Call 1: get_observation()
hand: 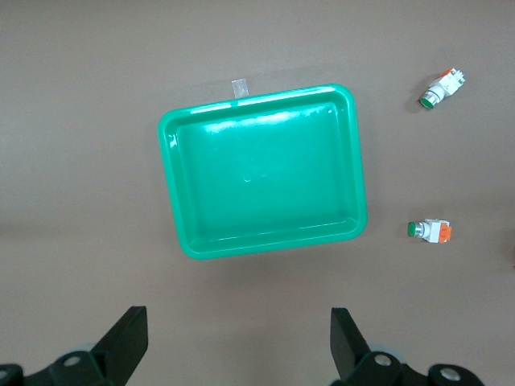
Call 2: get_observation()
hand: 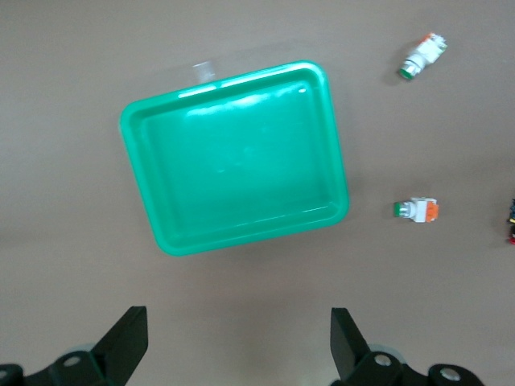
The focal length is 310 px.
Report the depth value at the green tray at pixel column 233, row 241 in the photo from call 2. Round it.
Maybe 56 centimeters.
